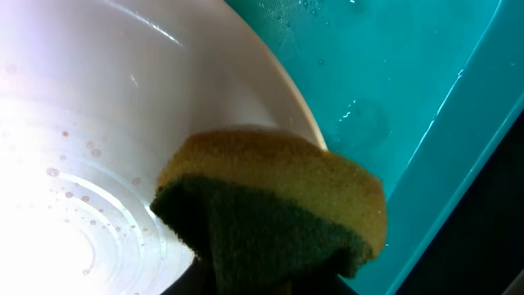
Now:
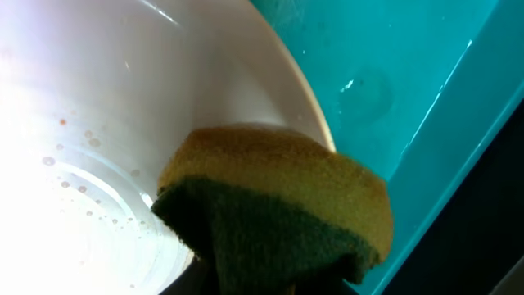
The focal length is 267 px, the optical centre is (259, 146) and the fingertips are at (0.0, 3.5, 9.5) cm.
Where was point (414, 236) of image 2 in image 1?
[412, 257]
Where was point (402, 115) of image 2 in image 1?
[398, 142]
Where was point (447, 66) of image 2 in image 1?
[438, 97]
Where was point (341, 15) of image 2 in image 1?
[338, 52]
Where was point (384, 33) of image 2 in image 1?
[379, 68]
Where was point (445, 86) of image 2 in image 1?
[438, 114]
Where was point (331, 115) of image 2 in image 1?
[330, 143]
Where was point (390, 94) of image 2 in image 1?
[387, 123]
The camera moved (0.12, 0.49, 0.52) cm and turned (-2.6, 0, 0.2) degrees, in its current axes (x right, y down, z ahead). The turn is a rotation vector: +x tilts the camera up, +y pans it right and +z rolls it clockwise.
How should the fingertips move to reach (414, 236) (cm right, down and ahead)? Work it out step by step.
In image 1: (412, 257)
Lens distortion: small
With the camera's turn undone = (412, 257) rotated by (2.6, 0, -0.2) degrees = (410, 243)
Shift in y = 243 - 236 = 7 px, too small to triangulate
Estimated depth ≈ 10.0 cm
Right of the camera = (x - centre x) × depth / focal length = (414 - 259) × 10.0 / 267 = 5.8 cm
Down from the camera = (y - centre y) × depth / focal length = (236 - 146) × 10.0 / 267 = 3.4 cm
Offset = (right, down, depth) - fingertips = (5.8, 3.4, 10.0) - (0.0, 3.5, 9.5) = (5.8, -0.1, 0.5) cm
Between the fingers? no
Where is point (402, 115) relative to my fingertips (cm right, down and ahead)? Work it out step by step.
In image 1: (398, 142)
Lens distortion: small
With the camera's turn undone = (398, 142) rotated by (2.6, 0, -0.2) degrees = (398, 129)
Shift in y = 129 - 115 = 14 px
Pixels from centre = 129 - 146 = -17 px
Depth = (focal length × move down - pixels from centre × move ahead) / shift = (267 × 0.49 - (-17) × 0.52) / 14 = (130.83 - (-8.84)) / 14 = 139.67 / 14 = 10.0 cm
Right of the camera = (x - centre x) × depth / focal length = (402 - 259) × 10.0 / 267 = 5.4 cm
Down from the camera = (y - centre y) × depth / focal length = (115 - 146) × 10.0 / 267 = -1.2 cm
Offset = (right, down, depth) - fingertips = (5.4, -1.2, 10.0) - (0.0, 3.5, 9.5) = (5.4, -4.7, 0.5) cm
Between the fingers? no
